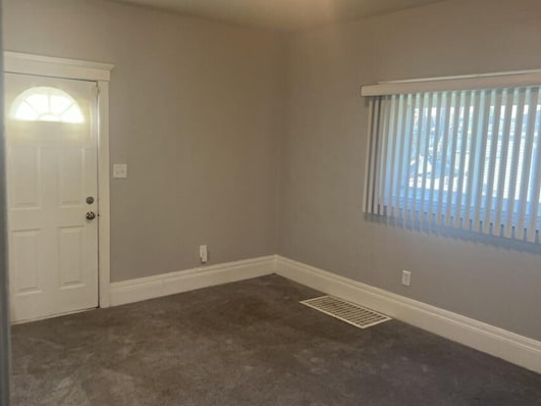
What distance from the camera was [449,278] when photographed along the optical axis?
3667 millimetres

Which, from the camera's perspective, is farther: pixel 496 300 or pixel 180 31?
pixel 180 31

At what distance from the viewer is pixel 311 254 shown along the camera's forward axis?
4.89 metres

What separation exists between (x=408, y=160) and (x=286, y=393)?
203cm

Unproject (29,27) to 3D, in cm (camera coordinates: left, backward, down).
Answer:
(179, -353, -130)

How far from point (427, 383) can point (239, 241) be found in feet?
8.10

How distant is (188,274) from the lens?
4607mm

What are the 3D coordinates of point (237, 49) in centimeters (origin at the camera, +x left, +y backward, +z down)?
(32, -464, -150)

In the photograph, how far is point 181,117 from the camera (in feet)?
14.3

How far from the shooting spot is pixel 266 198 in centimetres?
514

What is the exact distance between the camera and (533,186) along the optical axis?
10.2 ft

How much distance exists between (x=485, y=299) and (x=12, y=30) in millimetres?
3961

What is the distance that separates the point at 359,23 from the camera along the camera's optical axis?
4.21 metres

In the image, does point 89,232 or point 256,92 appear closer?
point 89,232

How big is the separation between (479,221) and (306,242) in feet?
6.35

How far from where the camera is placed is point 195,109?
4442 mm

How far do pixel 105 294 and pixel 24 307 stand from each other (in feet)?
2.02

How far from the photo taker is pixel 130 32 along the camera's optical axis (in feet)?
13.1

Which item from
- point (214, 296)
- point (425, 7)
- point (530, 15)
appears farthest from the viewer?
point (214, 296)

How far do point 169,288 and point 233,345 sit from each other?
1246 millimetres

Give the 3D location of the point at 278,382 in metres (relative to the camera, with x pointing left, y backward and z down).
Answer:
(-0.05, -2.98, 1.11)

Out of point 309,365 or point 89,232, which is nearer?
point 309,365

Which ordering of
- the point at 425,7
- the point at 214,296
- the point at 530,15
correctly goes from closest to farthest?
the point at 530,15 < the point at 425,7 < the point at 214,296
